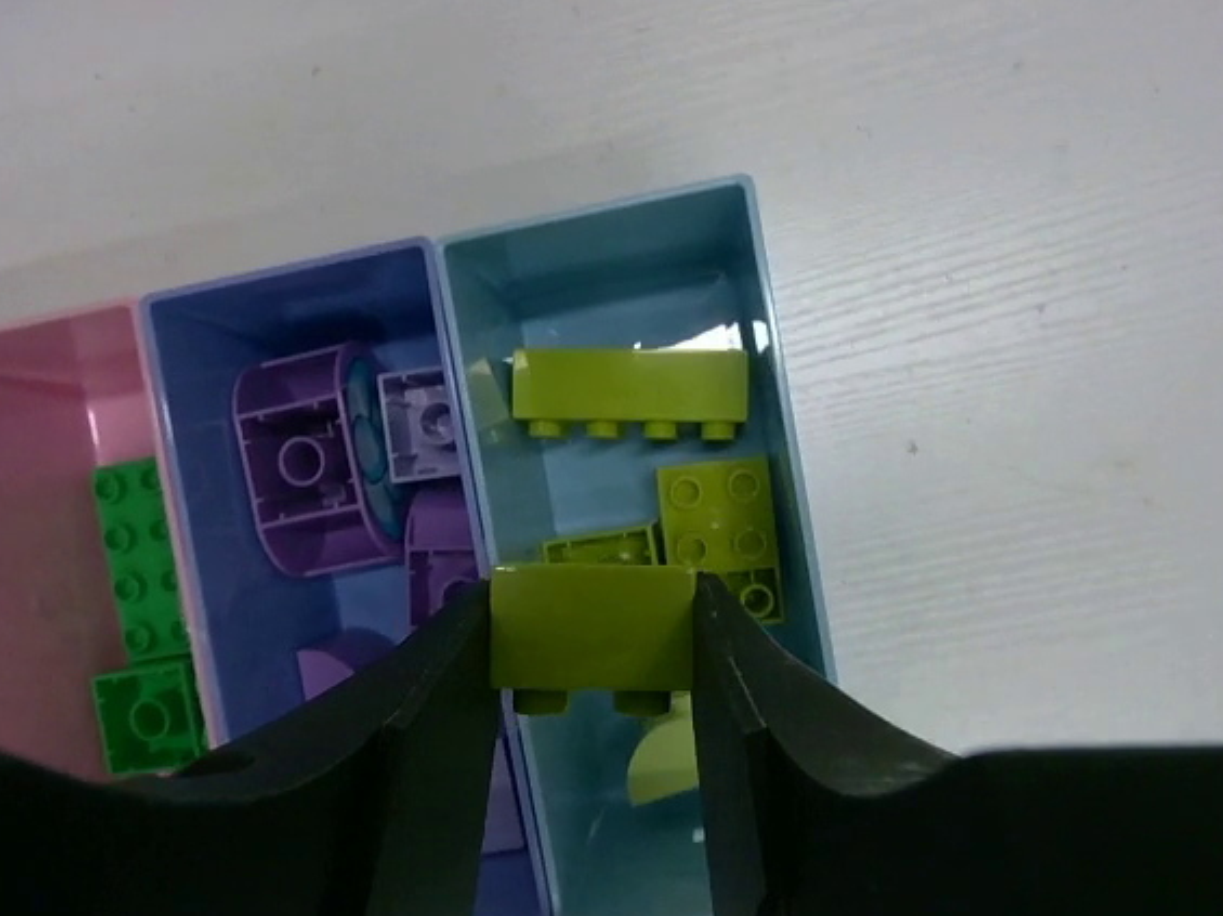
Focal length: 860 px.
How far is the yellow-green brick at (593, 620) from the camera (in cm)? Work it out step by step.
True size ≈ 2.0 cm
Opposite edges: (593, 566), (593, 689)
Size in pixels = 689 - 566 = 123 px
Depth = focal length × true size / size in pixels = 860 × 2.0 / 123 = 14.0 cm
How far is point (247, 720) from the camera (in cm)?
20.7
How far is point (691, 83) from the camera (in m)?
0.26
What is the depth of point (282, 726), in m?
0.09
